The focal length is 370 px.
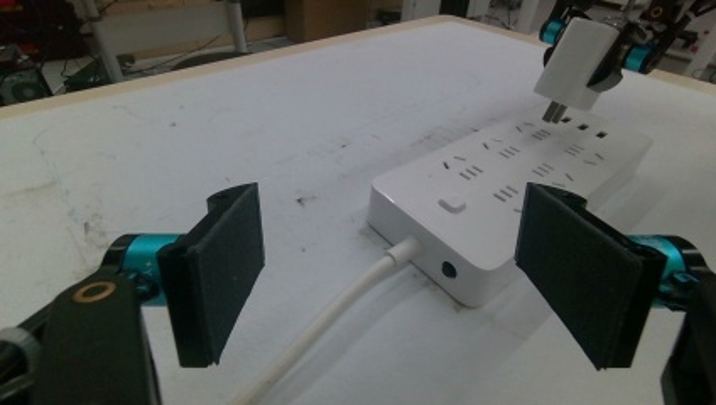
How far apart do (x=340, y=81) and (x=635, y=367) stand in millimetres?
348

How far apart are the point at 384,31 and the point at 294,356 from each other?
53.9 cm

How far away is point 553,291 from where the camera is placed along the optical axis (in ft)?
0.297

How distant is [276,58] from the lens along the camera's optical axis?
45.2 centimetres

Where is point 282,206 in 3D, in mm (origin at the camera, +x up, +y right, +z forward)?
(-3, -49, 237)

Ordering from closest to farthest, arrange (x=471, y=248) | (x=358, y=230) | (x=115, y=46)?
(x=471, y=248)
(x=358, y=230)
(x=115, y=46)

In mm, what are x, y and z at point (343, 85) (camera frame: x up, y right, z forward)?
(127, -16, 396)

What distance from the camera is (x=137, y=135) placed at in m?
0.296

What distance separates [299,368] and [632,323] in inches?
5.03

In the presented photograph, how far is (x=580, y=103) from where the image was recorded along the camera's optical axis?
236 mm

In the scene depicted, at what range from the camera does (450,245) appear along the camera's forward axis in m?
0.177

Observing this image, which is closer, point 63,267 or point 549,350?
point 549,350

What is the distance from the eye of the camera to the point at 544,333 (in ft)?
0.578

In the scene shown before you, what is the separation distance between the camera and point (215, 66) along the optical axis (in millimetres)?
423

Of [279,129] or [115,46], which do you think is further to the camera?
[115,46]

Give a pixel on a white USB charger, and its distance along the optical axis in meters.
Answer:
(574, 64), 0.229 meters

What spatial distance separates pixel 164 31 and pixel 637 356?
195.7cm

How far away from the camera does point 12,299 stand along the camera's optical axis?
6.93 inches

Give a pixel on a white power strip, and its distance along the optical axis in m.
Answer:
[505,169], 0.231 m
